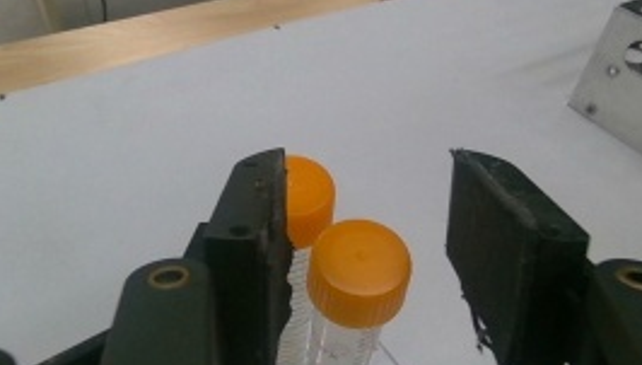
* **the orange-capped tube at pixel (358, 271) camera distance:** 10.4 cm
* **the spot at (32, 315) distance from viewpoint:** 22.3 cm
* **the spot at (34, 107) vs the spot at (508, 300) nearer:** the spot at (508, 300)
* **depth of the spot at (203, 293):** 6.9 cm
* **the spot at (597, 213) distance to camera:** 29.0 cm
* **the spot at (288, 30) camera range:** 41.0 cm
